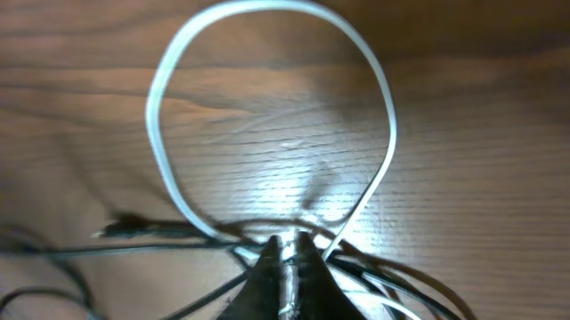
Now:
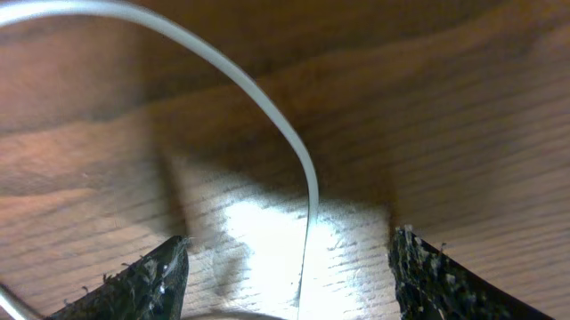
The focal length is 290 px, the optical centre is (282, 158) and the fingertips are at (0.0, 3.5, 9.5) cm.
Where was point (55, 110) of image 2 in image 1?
[247, 57]
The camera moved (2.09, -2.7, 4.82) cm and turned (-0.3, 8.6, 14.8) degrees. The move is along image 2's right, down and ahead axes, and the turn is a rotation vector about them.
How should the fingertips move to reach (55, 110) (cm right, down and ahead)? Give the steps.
Same point in image 1: (247, 57)
Lens distortion: small
Corrected for the turn = (247, 57) rotated by (0.3, -8.6, -14.8) degrees = (176, 70)
Disparity in x = 176 - 55 = 121 px
Pixels from centre = 176 - 282 = -106 px
Depth = (focal length * move right - pixels from centre * move ahead) / disparity = (290 * 2.09 - (-106) * 4.82) / 121 = (606.1 - (-510.92)) / 121 = 1117.02 / 121 = 9.2 cm
Right of the camera = (x - centre x) * depth / focal length = (55 - 282) * 9.2 / 290 = -7.2 cm
Down from the camera = (y - centre y) * depth / focal length = (110 - 158) * 9.2 / 290 = -1.5 cm
From the fingertips = (right, down, depth) - fingertips = (-7.2, -1.5, 9.2) - (0.0, 3.5, 9.5) = (-7.2, -5.0, -0.3) cm
Between the fingers? no
